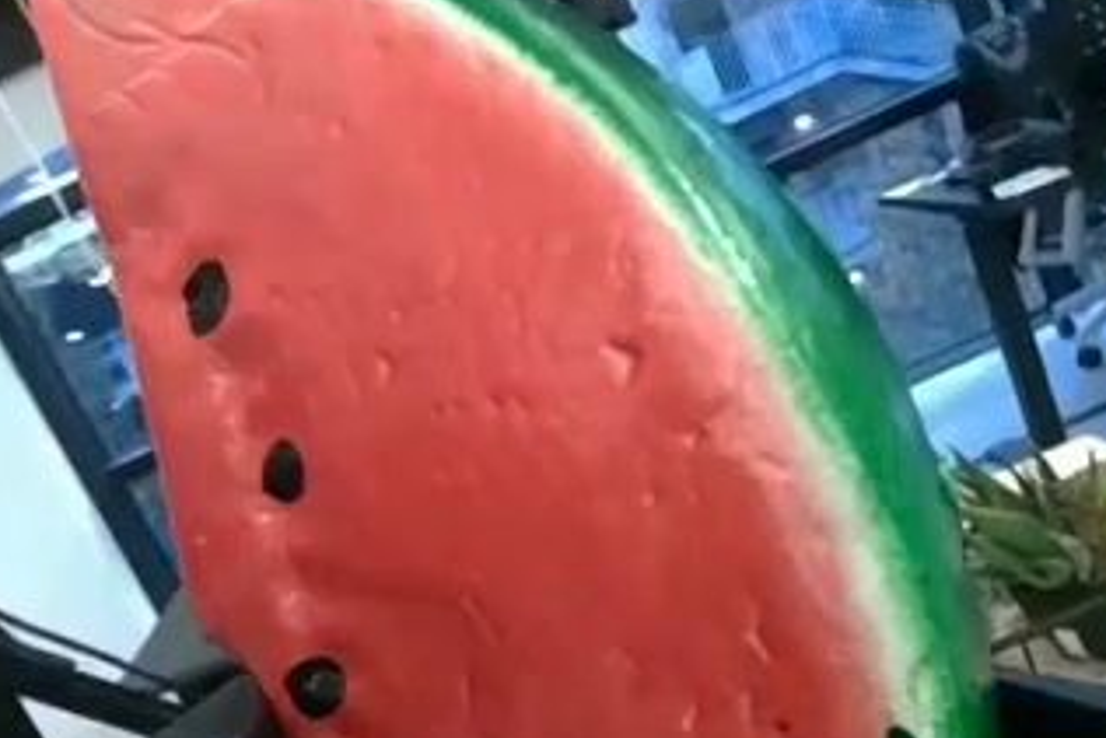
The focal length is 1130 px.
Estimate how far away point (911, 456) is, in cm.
8.0
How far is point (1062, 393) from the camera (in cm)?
321.9
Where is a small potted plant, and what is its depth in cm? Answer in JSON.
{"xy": [1072, 540], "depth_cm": 55.6}
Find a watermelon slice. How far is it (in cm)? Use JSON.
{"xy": [551, 470], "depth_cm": 8.1}
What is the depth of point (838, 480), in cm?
7.5
